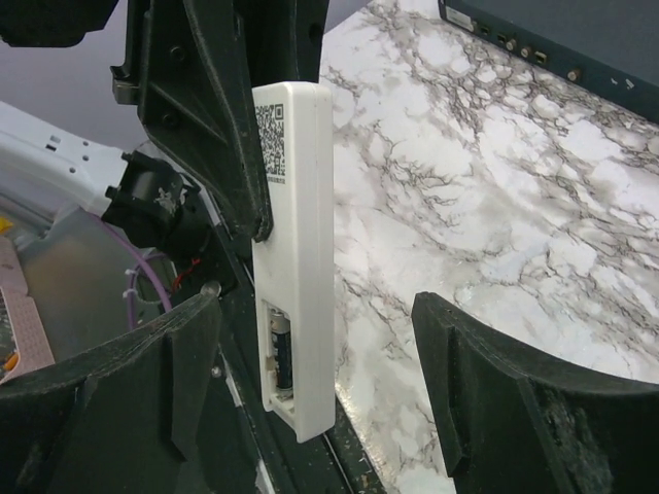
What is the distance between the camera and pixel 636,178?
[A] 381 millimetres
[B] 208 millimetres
[A] 381 millimetres
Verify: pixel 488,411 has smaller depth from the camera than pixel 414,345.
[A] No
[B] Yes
[B] Yes
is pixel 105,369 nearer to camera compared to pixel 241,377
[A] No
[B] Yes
[B] Yes
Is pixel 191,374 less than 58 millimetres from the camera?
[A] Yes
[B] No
[B] No
